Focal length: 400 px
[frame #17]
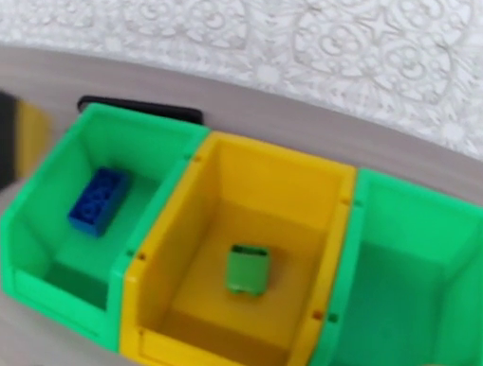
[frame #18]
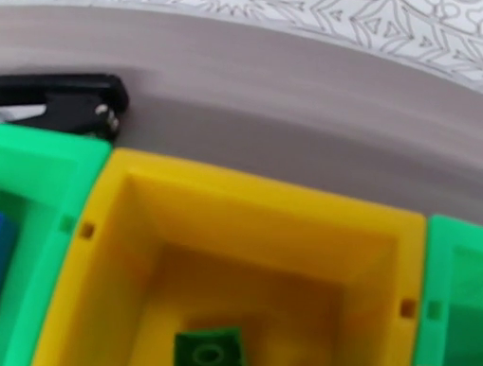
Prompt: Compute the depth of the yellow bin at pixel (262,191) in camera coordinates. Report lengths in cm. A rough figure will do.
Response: 14 cm

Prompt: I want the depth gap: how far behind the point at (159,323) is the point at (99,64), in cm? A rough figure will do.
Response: 8 cm

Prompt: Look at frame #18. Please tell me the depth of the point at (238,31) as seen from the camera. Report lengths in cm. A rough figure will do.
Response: 28 cm

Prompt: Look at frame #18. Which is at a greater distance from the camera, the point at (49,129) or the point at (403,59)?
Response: the point at (403,59)

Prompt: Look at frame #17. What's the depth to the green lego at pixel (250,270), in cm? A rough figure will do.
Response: 29 cm

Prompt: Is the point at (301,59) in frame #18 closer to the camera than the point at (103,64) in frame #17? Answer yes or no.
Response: yes

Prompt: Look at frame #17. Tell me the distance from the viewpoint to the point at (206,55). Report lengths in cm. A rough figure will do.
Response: 51 cm

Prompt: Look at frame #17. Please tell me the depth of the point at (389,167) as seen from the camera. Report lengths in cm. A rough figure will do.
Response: 40 cm

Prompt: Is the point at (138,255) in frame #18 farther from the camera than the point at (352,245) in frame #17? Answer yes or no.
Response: no

